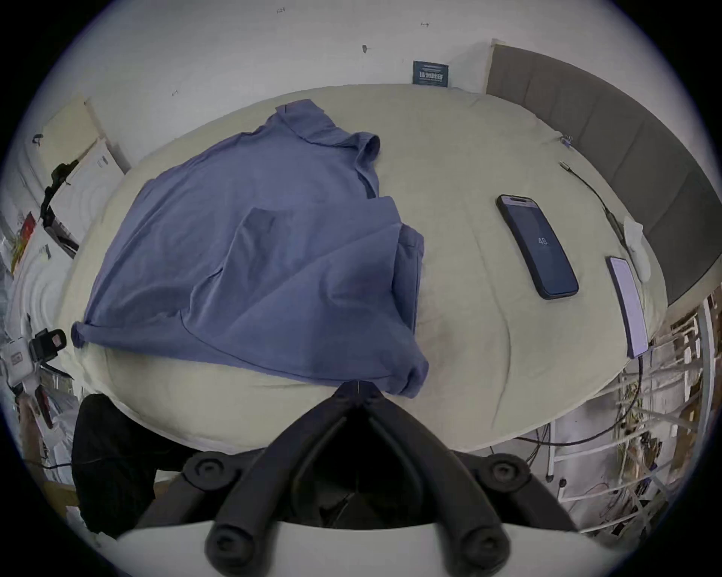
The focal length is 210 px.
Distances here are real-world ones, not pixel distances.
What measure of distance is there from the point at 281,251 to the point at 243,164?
25.9 cm

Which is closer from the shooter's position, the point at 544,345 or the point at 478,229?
the point at 544,345

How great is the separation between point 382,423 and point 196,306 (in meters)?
0.208

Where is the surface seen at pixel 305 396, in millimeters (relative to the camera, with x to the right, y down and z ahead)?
(-43, 83, 149)

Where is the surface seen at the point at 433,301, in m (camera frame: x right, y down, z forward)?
(0.062, 0.010, 0.176)

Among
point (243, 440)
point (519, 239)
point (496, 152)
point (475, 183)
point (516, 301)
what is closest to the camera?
point (243, 440)

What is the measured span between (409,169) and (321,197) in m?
0.128

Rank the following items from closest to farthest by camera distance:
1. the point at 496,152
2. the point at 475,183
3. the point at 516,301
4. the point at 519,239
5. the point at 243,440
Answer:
the point at 243,440, the point at 516,301, the point at 519,239, the point at 475,183, the point at 496,152

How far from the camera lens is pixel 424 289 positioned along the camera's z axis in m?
0.181

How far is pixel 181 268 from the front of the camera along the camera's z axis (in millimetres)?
212

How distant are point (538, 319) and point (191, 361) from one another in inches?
13.61

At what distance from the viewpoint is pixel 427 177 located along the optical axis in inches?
9.88

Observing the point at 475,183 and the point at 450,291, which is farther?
the point at 475,183

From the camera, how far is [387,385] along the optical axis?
145 mm

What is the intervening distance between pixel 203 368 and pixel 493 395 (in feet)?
0.848

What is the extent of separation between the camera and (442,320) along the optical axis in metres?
0.169

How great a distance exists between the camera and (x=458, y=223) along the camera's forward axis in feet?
0.700

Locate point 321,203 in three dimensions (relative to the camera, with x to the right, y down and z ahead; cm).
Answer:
(-4.7, -10.1, 23.7)

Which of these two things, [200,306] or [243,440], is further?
[200,306]

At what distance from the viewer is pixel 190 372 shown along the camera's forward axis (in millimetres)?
157

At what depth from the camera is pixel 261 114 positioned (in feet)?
1.583

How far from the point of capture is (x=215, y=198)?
10.54 inches

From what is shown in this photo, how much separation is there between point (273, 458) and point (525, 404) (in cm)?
19.6
